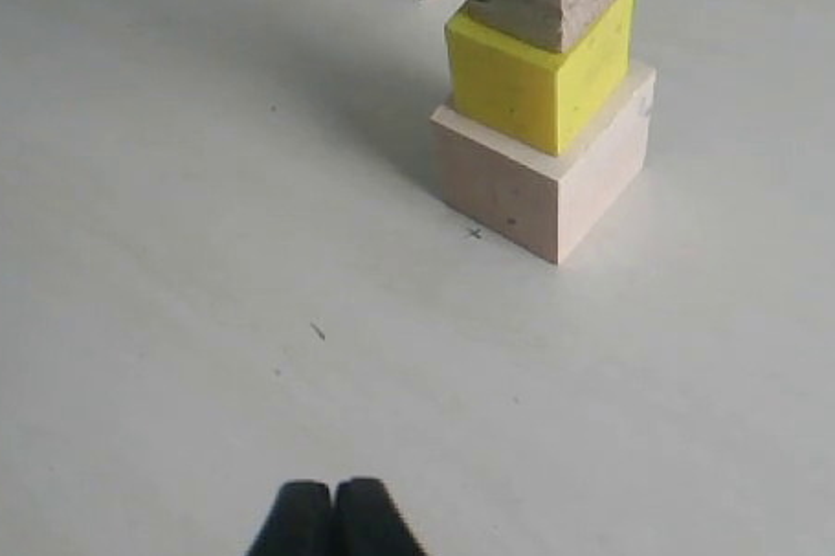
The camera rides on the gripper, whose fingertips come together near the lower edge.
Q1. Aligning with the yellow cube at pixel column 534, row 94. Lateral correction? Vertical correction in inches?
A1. Right 3.9 inches / up 0.7 inches.

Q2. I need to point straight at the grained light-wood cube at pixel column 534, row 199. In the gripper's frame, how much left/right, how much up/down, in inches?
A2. Right 4.3 inches / down 1.5 inches.

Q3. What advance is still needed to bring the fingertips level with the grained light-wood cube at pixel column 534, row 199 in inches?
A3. 13.5 inches.

